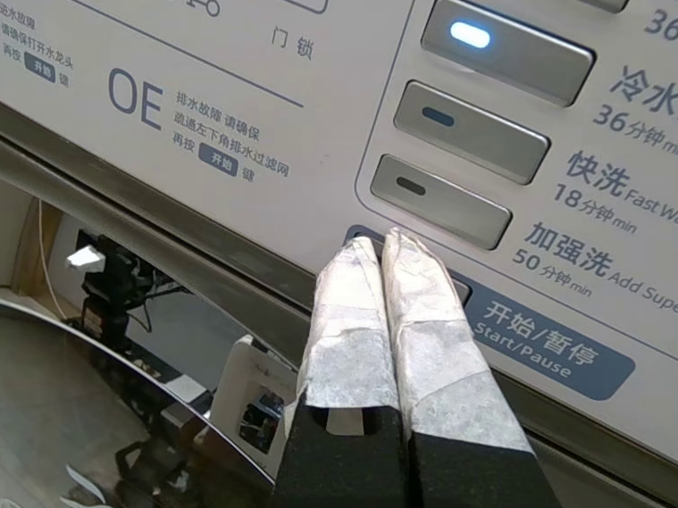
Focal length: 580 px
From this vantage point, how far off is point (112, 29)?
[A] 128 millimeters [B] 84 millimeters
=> A
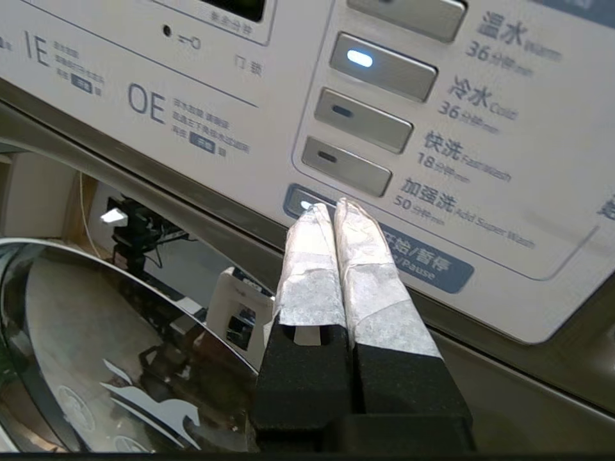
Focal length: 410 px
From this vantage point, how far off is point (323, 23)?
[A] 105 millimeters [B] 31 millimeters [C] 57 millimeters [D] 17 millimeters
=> A
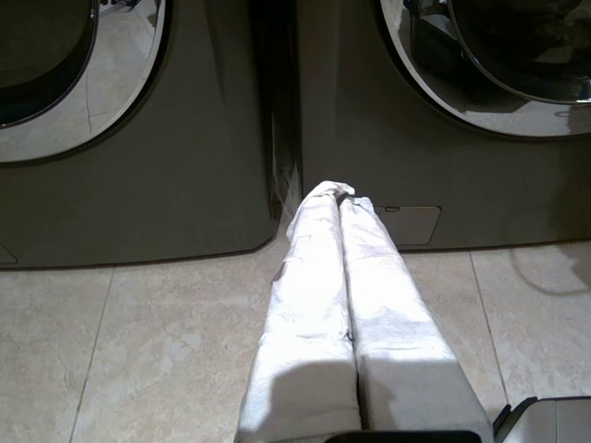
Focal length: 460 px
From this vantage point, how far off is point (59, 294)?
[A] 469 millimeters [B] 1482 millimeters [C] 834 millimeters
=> C
